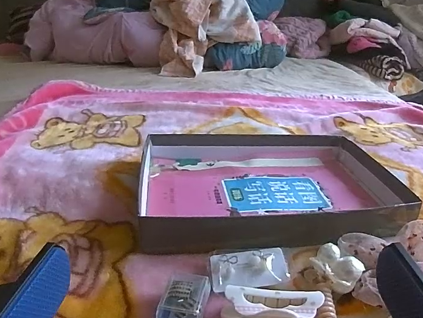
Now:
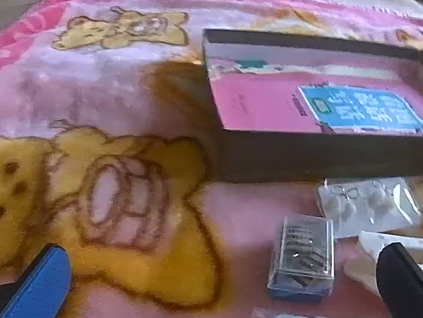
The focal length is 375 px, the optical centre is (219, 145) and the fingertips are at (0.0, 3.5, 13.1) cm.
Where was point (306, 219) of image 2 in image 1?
[191, 277]
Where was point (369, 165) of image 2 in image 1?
[262, 238]
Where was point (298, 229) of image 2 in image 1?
[180, 283]
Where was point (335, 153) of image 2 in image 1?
[232, 231]
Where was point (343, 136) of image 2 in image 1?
[243, 218]
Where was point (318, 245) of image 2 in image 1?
[195, 294]
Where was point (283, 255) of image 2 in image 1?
[165, 300]
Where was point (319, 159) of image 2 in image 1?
[218, 236]
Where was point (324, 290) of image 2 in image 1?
out of view
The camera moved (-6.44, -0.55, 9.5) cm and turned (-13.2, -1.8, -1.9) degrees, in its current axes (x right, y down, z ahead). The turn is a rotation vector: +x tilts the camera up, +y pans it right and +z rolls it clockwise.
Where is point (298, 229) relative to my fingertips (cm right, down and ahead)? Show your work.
In image 1: (180, 283)
Lens distortion: small
Without the rotation = (180, 283) rotated by (13.2, 1.8, 1.9) degrees = (191, 190)
Disparity in x = 191 - 298 = -107 px
Pixels from centre = 191 - 219 = -28 px
Depth = (focal length · move right - pixels from centre · move ahead) / disparity = (375 · (-6.44) - (-28) · 9.5) / (-107) = (-2415 - (-266)) / (-107) = -2149 / (-107) = 20.1 cm
Right of the camera ≈ 4.4 cm
Down from the camera ≈ 4.7 cm
From the fingertips = (right, down, depth) - fingertips = (4.4, 4.7, 20.1) - (0.0, 3.5, 13.1) = (4.4, 1.2, 7.0) cm
If I closed now, would that point be between the fingertips? no
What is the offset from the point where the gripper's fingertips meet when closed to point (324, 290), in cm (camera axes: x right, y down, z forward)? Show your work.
In image 1: out of view, so can't triangulate
Depth ≈ 17.0 cm
Right of the camera ≈ 5.2 cm
Down from the camera ≈ 7.1 cm
From the fingertips = (right, down, depth) - fingertips = (5.2, 7.1, 17.0) - (0.0, 3.5, 13.1) = (5.2, 3.6, 3.9) cm
If I closed now, would that point be between the fingertips? no
